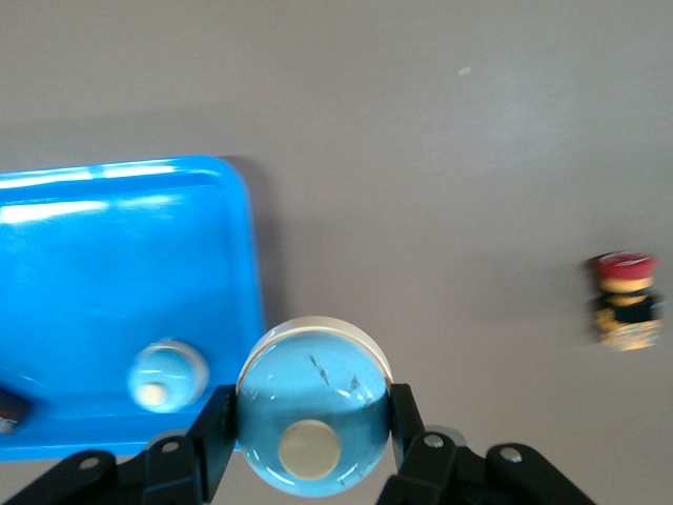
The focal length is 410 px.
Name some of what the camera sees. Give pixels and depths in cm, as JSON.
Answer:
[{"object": "blue bell", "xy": [311, 421], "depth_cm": 13.2}]

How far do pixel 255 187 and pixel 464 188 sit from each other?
18.1 cm

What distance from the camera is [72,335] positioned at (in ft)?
1.264

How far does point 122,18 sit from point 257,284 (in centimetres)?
25.0

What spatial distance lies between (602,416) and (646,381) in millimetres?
50

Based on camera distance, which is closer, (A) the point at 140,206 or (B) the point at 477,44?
(B) the point at 477,44

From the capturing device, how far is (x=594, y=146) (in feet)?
1.102

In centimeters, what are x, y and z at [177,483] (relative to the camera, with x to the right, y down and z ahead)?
(-3.7, 5.2, 9.1)

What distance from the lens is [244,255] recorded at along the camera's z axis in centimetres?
33.5

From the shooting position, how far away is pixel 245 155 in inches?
13.82

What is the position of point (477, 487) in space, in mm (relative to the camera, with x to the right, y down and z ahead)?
(35, 59, 102)

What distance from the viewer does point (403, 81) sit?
1.096 ft

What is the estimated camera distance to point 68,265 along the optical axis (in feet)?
1.222

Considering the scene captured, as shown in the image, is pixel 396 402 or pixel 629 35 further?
pixel 629 35

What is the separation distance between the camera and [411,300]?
1.206 ft

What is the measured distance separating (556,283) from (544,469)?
0.297m

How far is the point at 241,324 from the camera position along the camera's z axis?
374 millimetres
